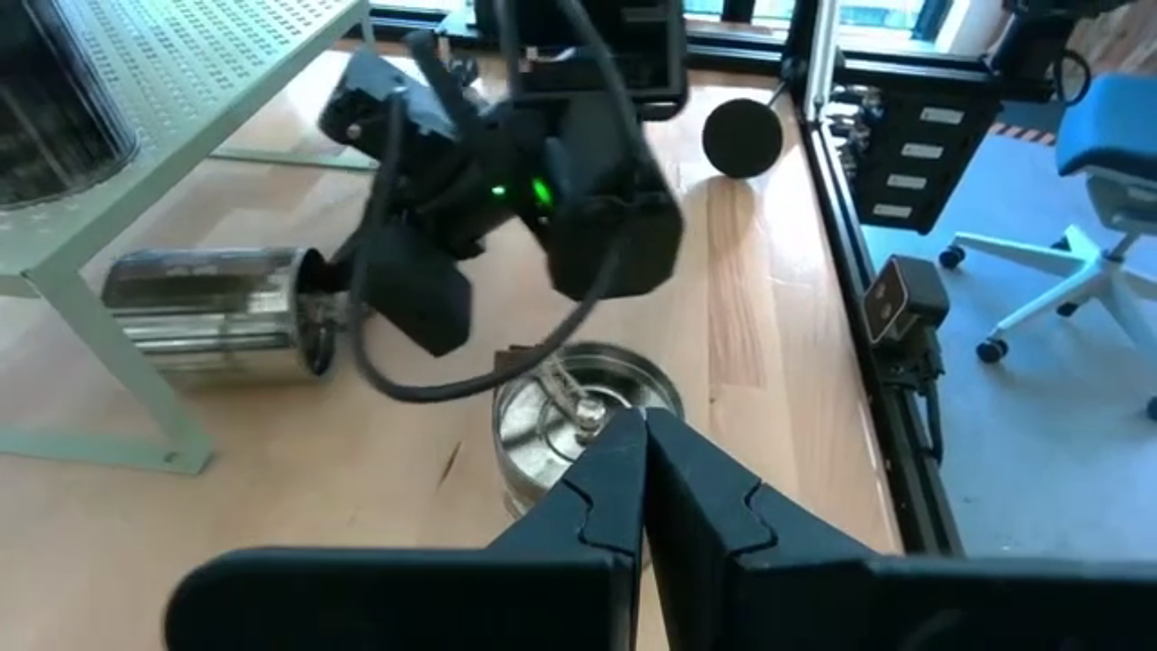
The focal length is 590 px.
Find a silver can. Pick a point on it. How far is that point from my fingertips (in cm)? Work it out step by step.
Where the fingertips would meet: at (638, 433), depth ≈ 11.0 cm
Silver can: at (223, 310), depth ≈ 31.0 cm
Ahead = object depth - fingertip depth = 31.0 - 11.0 = 20.0 cm
Right of the fingertips ≈ -20.2 cm
Down from the fingertips ≈ -3.0 cm
Straight-line distance = √(ahead² + right² + down²) = √(20.0² + (-20.2)² + (-3.0)²) = 28.6 cm
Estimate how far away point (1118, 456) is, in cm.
132.9
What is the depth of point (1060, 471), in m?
1.296
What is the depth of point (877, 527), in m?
0.298
